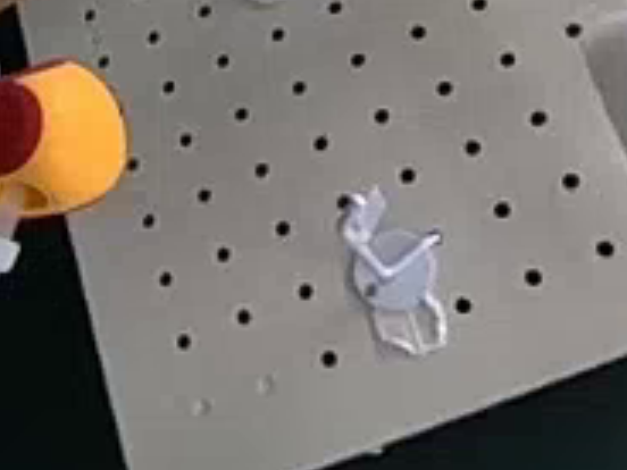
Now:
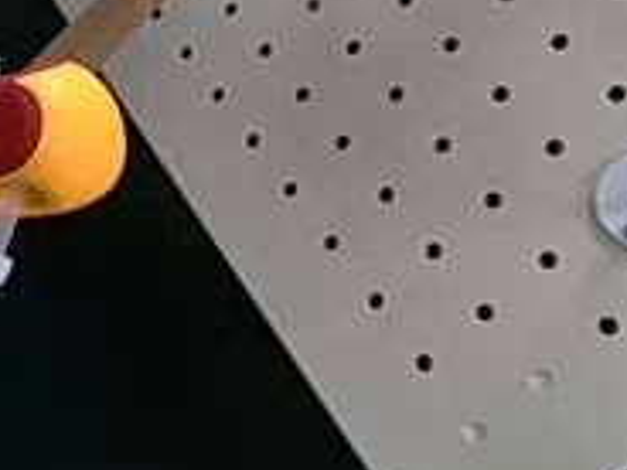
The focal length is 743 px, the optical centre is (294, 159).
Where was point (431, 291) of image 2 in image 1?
[210, 286]
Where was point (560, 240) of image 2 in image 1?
[320, 278]
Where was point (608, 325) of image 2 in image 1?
[329, 358]
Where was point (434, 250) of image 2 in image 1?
[224, 254]
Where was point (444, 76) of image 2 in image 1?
[284, 113]
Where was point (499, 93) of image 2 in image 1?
[320, 143]
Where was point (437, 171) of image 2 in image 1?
[249, 191]
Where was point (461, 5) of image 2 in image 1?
[319, 56]
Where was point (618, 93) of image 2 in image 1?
[408, 175]
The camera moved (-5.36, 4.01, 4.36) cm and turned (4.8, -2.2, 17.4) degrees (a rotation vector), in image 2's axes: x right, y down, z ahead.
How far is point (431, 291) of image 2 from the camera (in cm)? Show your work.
Match in image 1: (210, 286)
Lens distortion: small
Corrected for the turn = (210, 286) rotated by (-4.8, 2.2, -17.4) degrees = (289, 365)
Disparity in x = 289 - 431 = -142 px
Pixels from centre = 289 - 294 = -5 px
Depth = (focal length · move right - pixels from centre · move ahead) / disparity = (743 · (-5.36) - (-5) · 4.36) / (-142) = (-3982.48 - (-21.8)) / (-142) = -3960.68 / (-142) = 27.9 cm
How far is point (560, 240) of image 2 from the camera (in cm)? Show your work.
Match in image 1: (320, 278)
Lens distortion: small
Corrected for the turn = (320, 278) rotated by (-4.8, 2.2, -17.4) degrees = (393, 324)
Disparity in x = 393 - 560 = -167 px
Pixels from centre = 393 - 294 = 99 px
Depth = (focal length · move right - pixels from centre · move ahead) / disparity = (743 · (-5.36) - 99 · 4.36) / (-167) = (-3982.48 - 431.64) / (-167) = -4414.12 / (-167) = 26.4 cm
